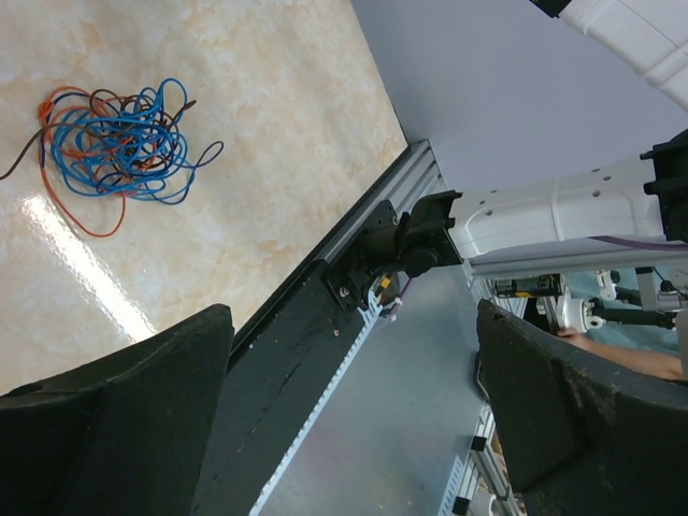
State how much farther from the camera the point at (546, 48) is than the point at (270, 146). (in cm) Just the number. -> 14.4
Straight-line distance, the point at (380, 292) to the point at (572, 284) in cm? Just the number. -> 95.2
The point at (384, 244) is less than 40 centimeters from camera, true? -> No
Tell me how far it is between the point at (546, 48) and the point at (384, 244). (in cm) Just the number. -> 39.2
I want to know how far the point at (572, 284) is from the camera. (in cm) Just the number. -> 130.4
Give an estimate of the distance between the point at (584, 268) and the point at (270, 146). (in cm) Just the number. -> 63.9
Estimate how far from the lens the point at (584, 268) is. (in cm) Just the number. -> 79.1
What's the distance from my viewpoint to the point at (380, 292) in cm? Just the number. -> 61.1
